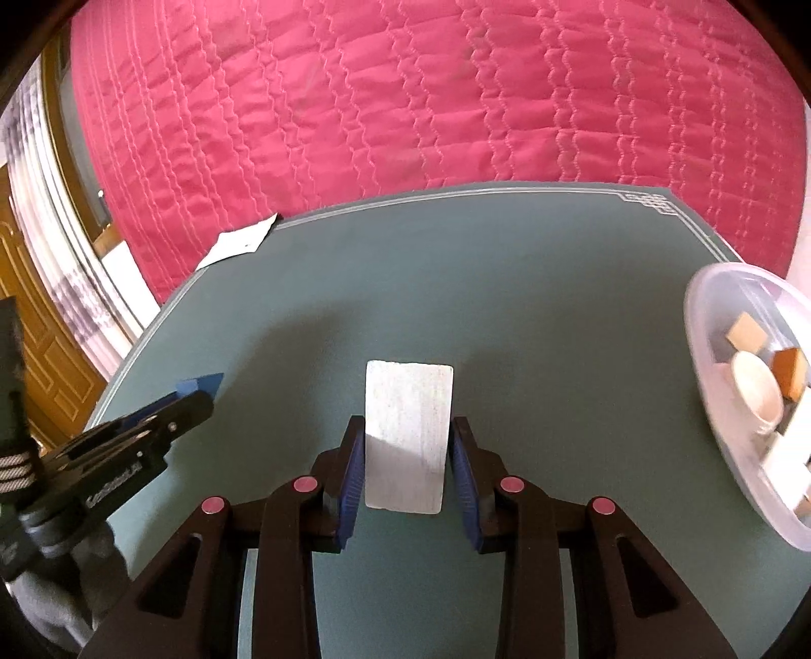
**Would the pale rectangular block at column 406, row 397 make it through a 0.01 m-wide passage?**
No.

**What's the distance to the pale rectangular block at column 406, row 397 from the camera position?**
~105 mm.

